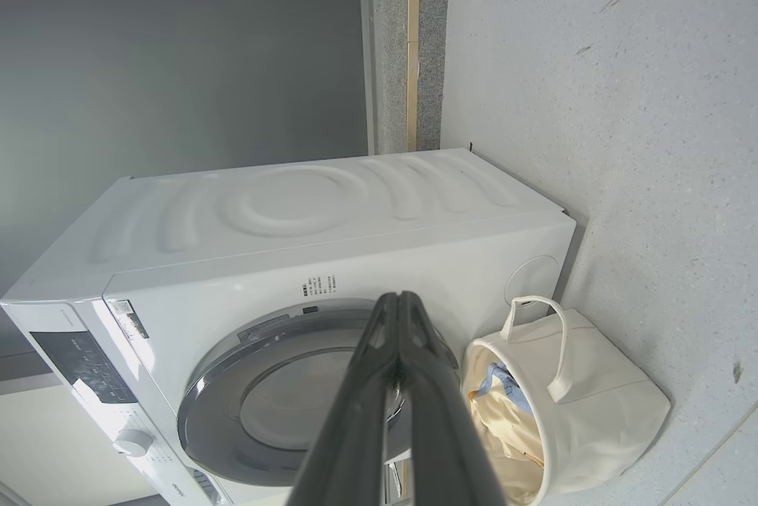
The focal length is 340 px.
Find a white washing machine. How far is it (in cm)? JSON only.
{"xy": [191, 306], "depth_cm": 46.1}
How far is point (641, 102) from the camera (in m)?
0.444
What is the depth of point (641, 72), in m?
0.439
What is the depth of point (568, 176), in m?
0.597
